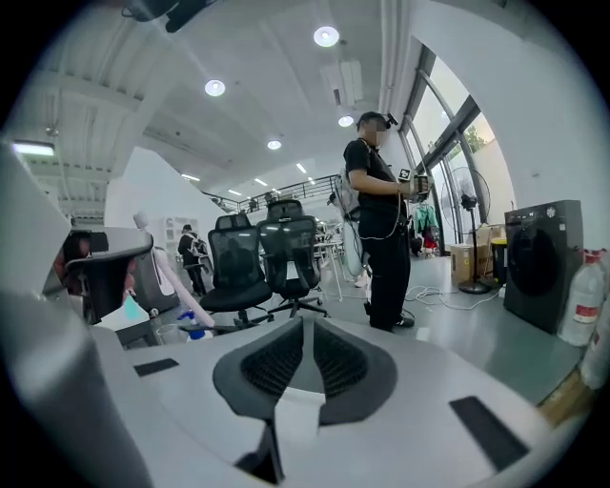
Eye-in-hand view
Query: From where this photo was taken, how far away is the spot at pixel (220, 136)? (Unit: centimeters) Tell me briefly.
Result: The range from the camera to the spot at pixel (220, 136) is 438.6 cm.
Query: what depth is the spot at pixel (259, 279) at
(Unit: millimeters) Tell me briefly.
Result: From where the picture was taken, the spot at pixel (259, 279) is about 1337 mm away.
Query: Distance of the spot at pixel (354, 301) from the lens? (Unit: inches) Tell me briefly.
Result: The camera sees the spot at pixel (354, 301) at a depth of 66.1 in.
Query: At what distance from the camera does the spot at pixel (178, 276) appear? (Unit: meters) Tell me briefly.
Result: Seen from the camera, the spot at pixel (178, 276) lies at a depth of 2.515 m.
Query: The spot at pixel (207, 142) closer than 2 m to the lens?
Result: No.
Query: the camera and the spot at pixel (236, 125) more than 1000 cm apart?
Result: No.
